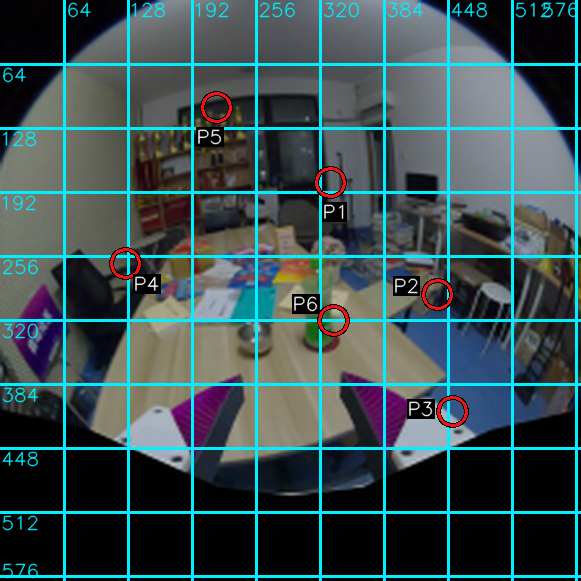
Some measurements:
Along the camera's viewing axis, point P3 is 89 cm out.
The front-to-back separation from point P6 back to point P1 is 262 cm.
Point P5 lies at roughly 224 cm from the camera.
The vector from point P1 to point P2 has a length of 229 cm.
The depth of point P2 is 193 cm.
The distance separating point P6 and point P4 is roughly 256 cm.
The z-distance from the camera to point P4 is 209 cm.
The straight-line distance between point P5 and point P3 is 403 cm.
